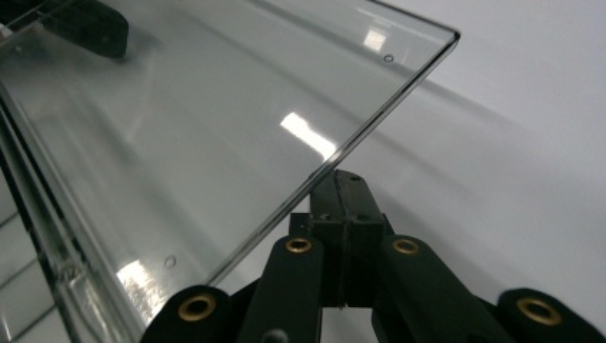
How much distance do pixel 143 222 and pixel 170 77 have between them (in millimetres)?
93

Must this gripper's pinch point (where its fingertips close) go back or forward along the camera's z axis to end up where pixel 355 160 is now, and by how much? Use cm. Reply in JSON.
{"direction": "forward", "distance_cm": 2.1}

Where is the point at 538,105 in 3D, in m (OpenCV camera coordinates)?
(0.101, -0.028, 0.132)

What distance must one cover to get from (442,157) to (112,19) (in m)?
0.196

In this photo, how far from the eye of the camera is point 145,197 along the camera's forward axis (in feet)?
0.474

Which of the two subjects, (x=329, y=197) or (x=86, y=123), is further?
(x=86, y=123)

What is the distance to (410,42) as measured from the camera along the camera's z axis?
163 millimetres

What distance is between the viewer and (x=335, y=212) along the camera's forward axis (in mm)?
79

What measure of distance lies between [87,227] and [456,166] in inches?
6.21

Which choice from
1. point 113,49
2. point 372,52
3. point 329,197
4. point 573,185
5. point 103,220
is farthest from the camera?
point 113,49

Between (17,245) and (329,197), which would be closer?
(329,197)

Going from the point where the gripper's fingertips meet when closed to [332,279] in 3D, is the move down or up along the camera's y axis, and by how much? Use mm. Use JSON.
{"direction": "down", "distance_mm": 20}

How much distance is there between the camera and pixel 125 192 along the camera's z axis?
148 millimetres

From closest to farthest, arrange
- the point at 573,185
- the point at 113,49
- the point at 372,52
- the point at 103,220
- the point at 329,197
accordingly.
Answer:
1. the point at 329,197
2. the point at 573,185
3. the point at 103,220
4. the point at 372,52
5. the point at 113,49

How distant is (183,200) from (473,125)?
131 mm

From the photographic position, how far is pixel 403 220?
0.117 metres

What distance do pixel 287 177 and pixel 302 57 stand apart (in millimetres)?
77

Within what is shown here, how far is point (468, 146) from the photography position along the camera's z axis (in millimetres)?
128

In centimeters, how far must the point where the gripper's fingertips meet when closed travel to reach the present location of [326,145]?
3.3

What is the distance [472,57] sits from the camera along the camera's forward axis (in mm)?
152

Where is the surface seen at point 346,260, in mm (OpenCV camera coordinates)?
(11, 21, 74)

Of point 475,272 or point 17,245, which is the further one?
point 17,245

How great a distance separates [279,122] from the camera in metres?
0.153

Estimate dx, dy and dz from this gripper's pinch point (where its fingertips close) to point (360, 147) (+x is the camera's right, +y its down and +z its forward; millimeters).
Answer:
(17, -17, 24)

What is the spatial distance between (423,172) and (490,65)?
6.9 cm

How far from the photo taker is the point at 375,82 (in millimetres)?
154

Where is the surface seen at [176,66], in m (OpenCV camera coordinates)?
(-0.078, -0.065, 0.191)
